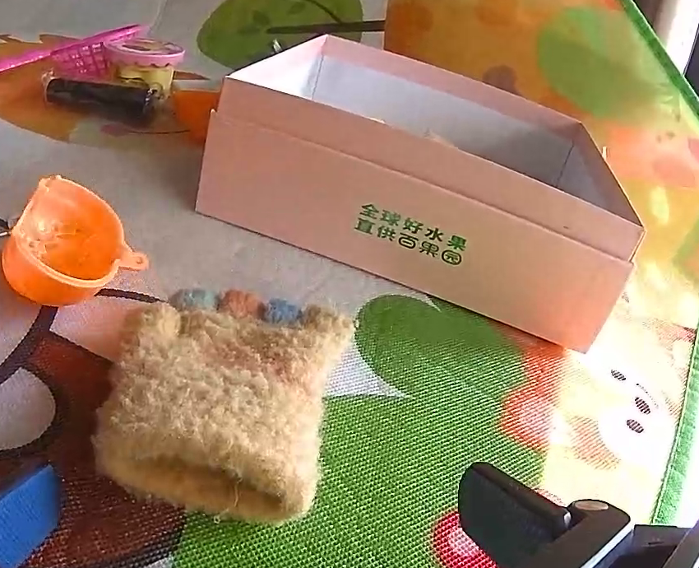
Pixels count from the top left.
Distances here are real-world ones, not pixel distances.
Between the point at (x=677, y=560) and the point at (x=548, y=351), the distance is 21 cm.
In this image, the depth of the point at (x=677, y=560) is roughly 7 cm.
The point at (x=118, y=348) appears at a camera distance of 20 cm.
